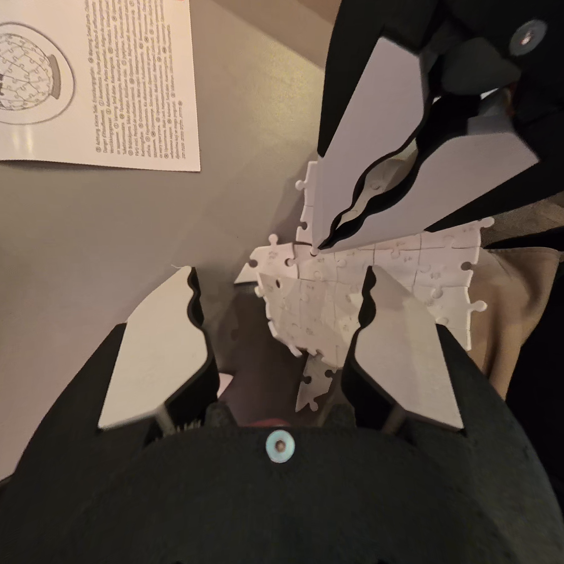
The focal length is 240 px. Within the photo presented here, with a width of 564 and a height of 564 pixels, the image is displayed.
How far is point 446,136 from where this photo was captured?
79 millimetres

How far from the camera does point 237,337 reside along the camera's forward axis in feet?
0.497

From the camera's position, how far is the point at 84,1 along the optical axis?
0.132 meters

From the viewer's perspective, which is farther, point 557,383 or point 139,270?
point 557,383

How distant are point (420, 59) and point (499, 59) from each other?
2.9 cm

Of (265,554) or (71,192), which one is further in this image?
(71,192)

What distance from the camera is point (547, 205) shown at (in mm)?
1288

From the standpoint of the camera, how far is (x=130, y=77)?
13.9 centimetres

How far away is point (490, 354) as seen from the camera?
215 millimetres

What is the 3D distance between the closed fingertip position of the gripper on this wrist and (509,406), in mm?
237

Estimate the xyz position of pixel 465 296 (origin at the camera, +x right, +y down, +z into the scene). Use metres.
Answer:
(0.099, 0.008, 0.128)

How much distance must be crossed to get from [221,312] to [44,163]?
0.125m

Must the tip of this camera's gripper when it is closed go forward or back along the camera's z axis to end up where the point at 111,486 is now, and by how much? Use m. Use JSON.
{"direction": "back", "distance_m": 0.099}

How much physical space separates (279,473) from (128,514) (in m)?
0.026

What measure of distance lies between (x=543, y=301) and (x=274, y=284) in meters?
0.251

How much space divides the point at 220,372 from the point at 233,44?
21.2cm

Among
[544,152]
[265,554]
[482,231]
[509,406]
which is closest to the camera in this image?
[265,554]

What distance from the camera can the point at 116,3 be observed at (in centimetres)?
13.7

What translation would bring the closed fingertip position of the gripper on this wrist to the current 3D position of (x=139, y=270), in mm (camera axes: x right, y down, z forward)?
(-84, 4, -4)

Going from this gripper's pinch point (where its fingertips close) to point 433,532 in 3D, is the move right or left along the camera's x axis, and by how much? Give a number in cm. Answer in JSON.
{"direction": "right", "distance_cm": 2.4}

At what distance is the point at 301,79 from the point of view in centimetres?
16.6

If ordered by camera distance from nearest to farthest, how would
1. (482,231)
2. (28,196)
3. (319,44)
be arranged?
(28,196) → (319,44) → (482,231)

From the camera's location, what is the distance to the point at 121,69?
0.451 feet

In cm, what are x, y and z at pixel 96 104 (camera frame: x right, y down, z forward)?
(-10.5, -10.0, 13.4)

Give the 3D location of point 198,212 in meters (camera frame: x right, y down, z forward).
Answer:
(-0.052, -0.043, 0.147)

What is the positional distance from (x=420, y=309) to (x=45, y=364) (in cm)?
18.6
